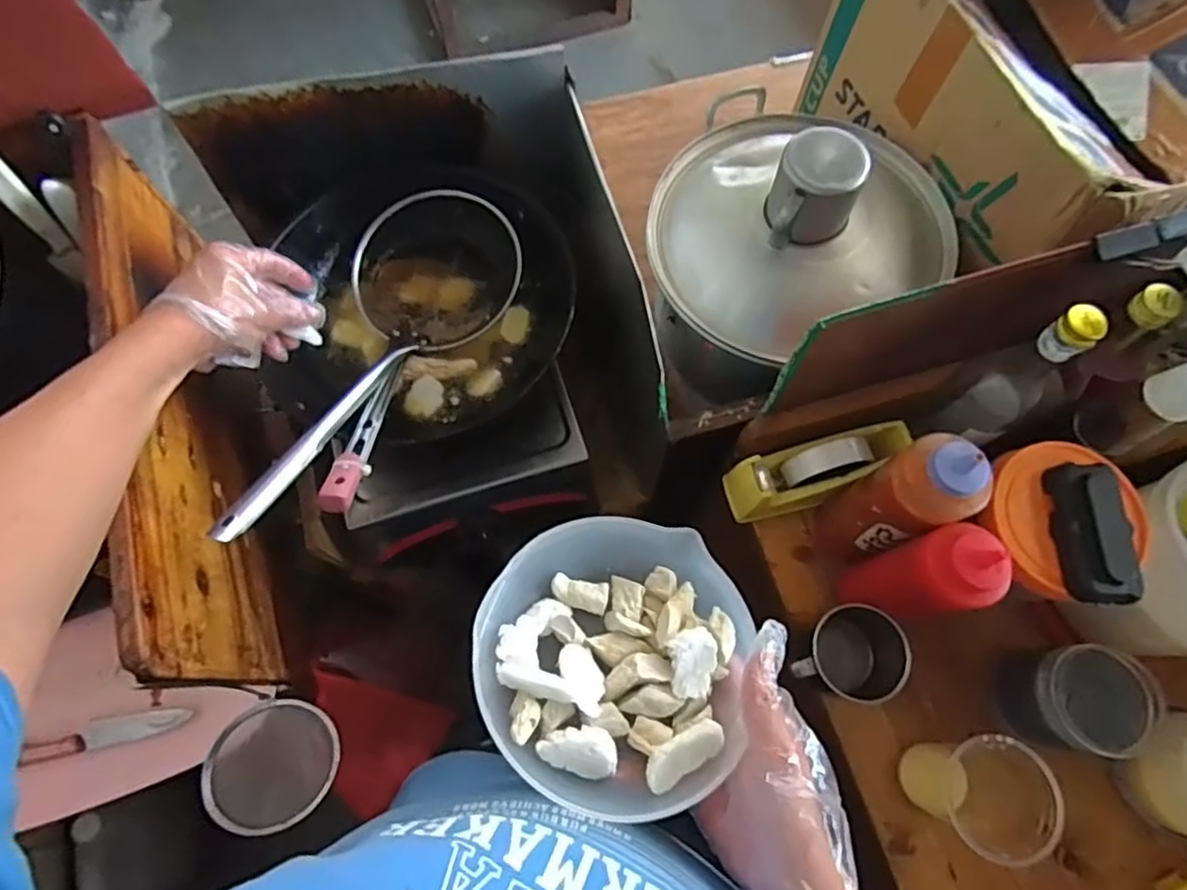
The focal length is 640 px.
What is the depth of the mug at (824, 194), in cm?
59.9
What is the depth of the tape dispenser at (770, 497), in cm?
65.3
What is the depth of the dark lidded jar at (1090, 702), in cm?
57.8
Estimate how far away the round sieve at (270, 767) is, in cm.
62.1
